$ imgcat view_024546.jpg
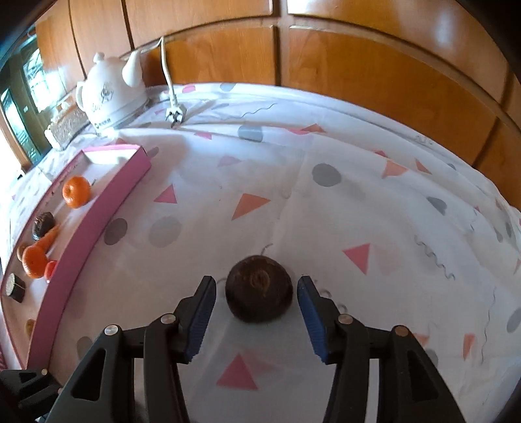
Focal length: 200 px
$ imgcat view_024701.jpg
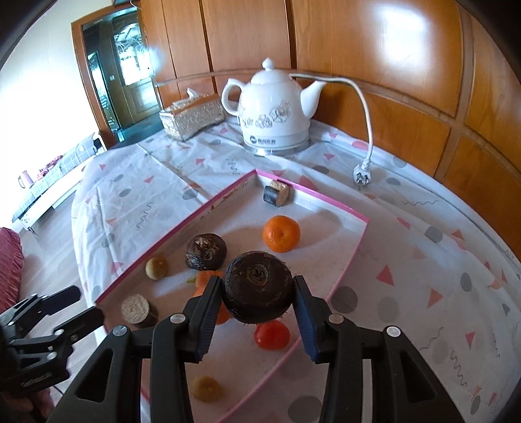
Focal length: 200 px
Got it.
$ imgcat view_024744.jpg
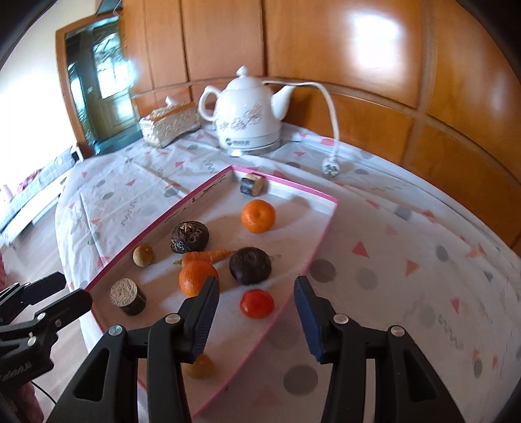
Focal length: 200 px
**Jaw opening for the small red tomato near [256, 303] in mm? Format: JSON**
{"answer_mm": 31}

